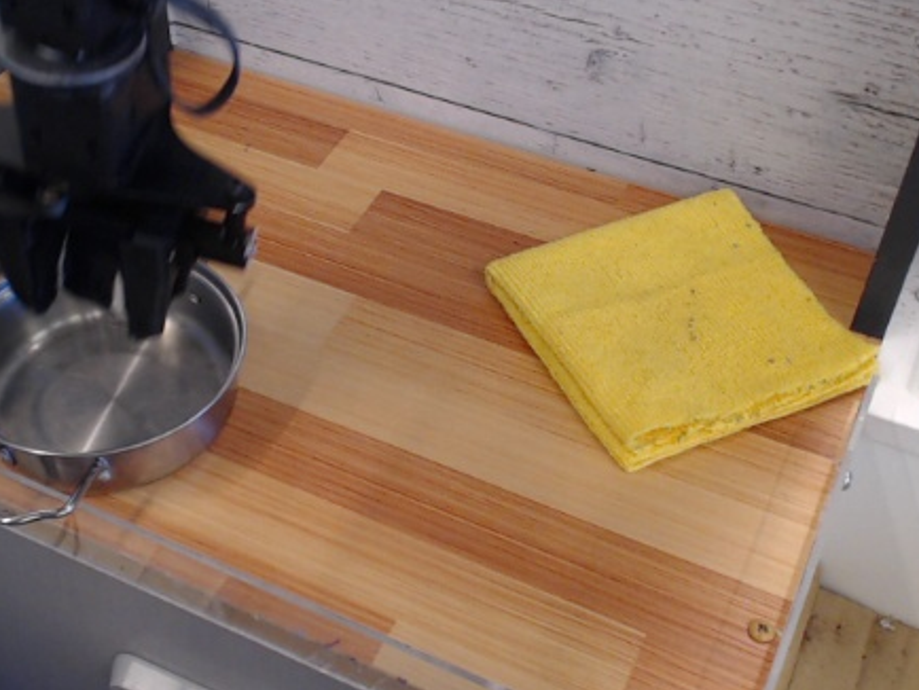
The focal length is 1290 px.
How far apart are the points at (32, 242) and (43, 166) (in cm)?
3.9
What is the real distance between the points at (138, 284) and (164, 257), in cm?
1.8
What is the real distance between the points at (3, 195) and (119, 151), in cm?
4.5
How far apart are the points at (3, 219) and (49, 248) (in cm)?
3.1
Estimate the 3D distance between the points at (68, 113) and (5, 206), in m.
0.05
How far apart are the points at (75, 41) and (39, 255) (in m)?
0.10
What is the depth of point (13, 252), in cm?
39.7
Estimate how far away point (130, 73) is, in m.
0.34
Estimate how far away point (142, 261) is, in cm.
38.4
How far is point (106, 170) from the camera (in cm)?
36.3
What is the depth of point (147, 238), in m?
0.38
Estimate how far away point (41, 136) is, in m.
0.36
